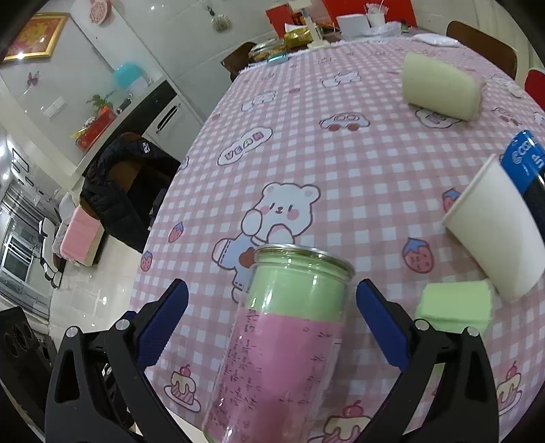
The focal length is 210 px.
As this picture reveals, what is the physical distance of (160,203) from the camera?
0.690 m

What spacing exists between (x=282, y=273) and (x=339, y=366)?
0.091 metres

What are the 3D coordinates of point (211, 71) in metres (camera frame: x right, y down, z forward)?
(-0.376, -0.955, 1.045)

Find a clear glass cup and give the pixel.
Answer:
[286,334]

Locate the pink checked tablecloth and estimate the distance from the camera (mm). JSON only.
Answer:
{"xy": [341, 177], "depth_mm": 206}

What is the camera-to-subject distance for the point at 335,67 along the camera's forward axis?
1.188 feet

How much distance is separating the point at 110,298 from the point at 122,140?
5.525ft

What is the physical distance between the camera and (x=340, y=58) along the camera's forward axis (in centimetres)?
38.9

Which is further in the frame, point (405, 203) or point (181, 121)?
point (181, 121)

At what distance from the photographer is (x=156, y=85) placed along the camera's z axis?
3.298 ft

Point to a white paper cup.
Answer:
(494, 232)

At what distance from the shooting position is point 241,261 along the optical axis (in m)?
0.204

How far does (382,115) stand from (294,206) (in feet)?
0.598

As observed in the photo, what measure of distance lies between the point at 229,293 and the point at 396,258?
15.2 centimetres

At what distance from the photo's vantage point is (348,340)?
129mm

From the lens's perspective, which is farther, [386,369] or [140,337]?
[386,369]

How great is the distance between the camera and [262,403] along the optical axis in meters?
0.074

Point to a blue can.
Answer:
[526,167]

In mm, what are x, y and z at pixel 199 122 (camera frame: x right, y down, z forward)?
(-530, -734, 1365)

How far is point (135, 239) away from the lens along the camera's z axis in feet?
2.474

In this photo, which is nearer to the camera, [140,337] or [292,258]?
[140,337]

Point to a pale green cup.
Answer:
[439, 89]
